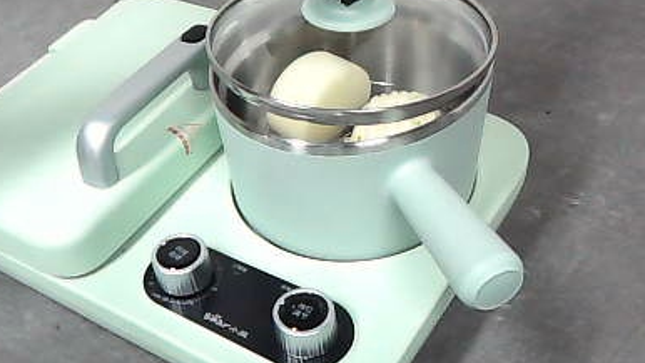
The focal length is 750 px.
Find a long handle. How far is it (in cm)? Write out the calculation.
Location: (478, 263)
Edges: (432, 255), (474, 214)
Apparent size = √((474 − 432)² + (255 − 214)²) = 59 px
True size ≈ 2.7 cm
Distance from the camera = focal length × true size / apparent size = 750 × 2.7 / 59 = 34.3 cm
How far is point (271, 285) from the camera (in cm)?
42.9
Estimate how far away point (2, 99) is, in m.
0.54
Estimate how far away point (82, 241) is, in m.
0.44
